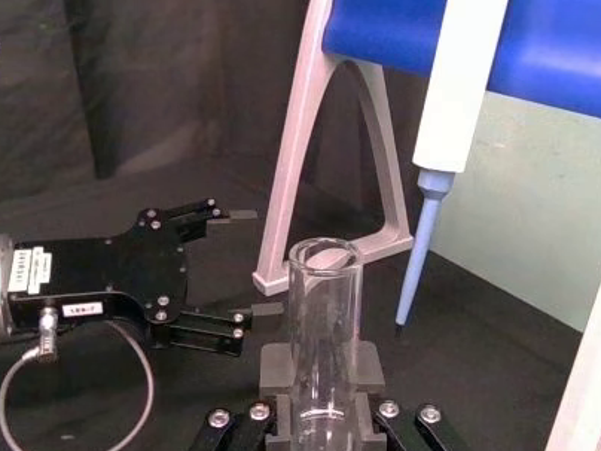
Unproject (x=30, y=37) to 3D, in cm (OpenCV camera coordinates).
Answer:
(-30.9, -21.4, 63.8)

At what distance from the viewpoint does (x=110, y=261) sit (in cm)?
33.6

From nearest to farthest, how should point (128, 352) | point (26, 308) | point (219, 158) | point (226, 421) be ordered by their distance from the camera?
point (226, 421), point (26, 308), point (128, 352), point (219, 158)

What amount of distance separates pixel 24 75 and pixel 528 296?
2.471ft

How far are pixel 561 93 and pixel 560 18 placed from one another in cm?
3.7

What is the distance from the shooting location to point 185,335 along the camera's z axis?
32.6 cm

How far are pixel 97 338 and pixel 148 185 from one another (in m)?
0.310

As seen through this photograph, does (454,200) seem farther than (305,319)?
Yes

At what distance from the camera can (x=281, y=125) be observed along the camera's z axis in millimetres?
838

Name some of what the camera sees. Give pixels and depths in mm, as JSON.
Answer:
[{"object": "test tube", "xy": [323, 307], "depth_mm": 141}]

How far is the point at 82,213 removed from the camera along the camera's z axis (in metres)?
0.664

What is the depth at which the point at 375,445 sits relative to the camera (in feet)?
0.467

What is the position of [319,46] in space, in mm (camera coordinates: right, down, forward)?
(14, -138, 443)

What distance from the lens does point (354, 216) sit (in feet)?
2.139

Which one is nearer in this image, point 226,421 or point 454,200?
point 226,421

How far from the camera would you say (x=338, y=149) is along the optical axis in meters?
0.898

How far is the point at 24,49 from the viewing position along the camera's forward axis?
639 mm

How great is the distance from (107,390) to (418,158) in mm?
262
